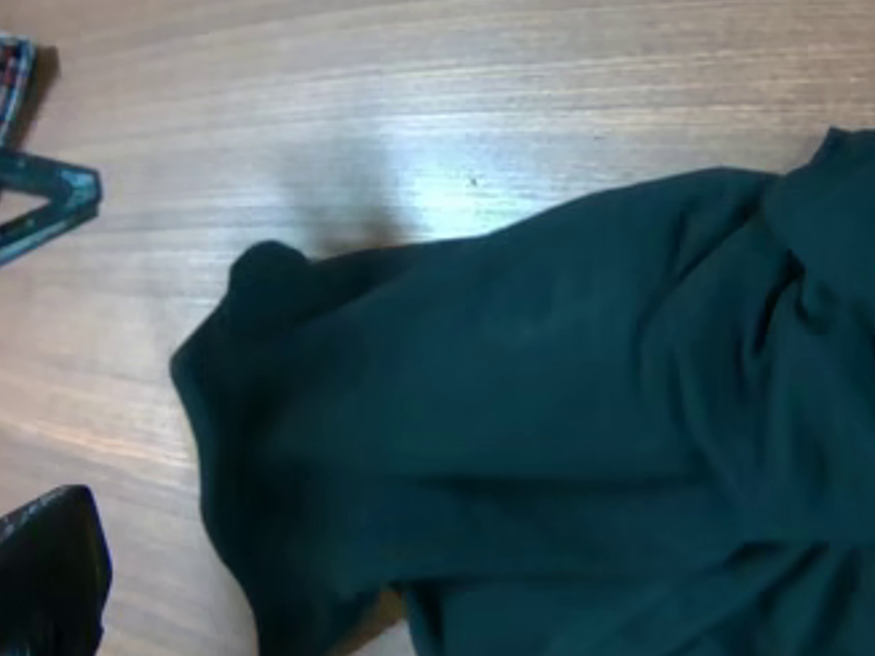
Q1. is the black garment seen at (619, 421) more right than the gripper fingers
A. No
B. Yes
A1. B

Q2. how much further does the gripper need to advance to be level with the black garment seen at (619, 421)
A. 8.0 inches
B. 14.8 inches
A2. A

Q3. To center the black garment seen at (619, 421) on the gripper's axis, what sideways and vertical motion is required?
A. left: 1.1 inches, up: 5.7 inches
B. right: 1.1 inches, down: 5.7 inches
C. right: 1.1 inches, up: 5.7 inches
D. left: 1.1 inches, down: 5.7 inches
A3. B

